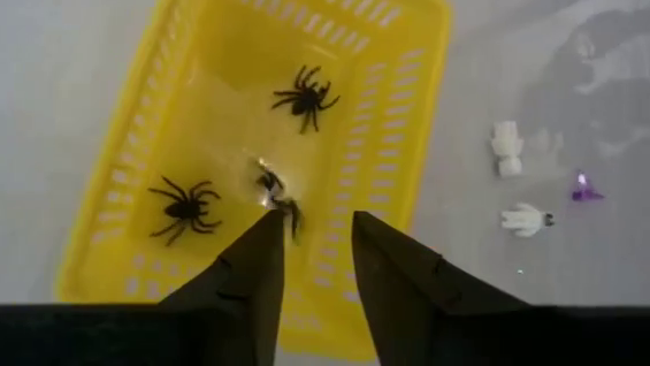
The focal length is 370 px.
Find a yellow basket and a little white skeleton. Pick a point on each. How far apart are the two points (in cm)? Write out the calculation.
Yellow basket: pixel (266, 13), depth ≈ 18.5 cm
Little white skeleton: pixel (525, 220), depth ≈ 23.0 cm
Difference across the image ≈ 19.3 cm
Depth difference = 23.0 − 18.5 = 4.5 cm
Total distance = √(difference across the image² + depth difference²) = √(19.3² + 4.5²) = 19.8 cm
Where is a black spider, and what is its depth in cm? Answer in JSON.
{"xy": [184, 210], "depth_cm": 16.7}
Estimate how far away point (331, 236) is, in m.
0.177
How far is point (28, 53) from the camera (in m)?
0.157
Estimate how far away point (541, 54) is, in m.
0.258
